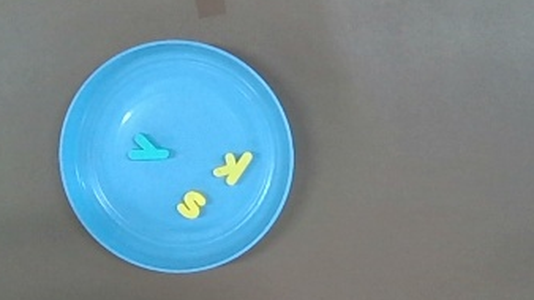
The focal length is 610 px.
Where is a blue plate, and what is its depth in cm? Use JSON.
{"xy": [161, 125], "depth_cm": 53.3}
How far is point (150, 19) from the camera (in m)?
0.53
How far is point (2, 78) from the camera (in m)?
0.53
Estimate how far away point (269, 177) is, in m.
0.54
